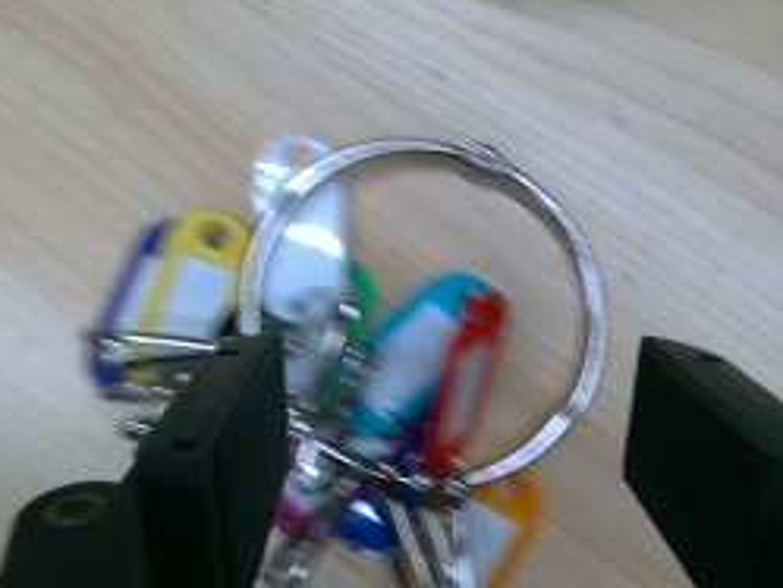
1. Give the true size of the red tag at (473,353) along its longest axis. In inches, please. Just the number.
1.8
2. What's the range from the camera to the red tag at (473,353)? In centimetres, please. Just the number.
15.6
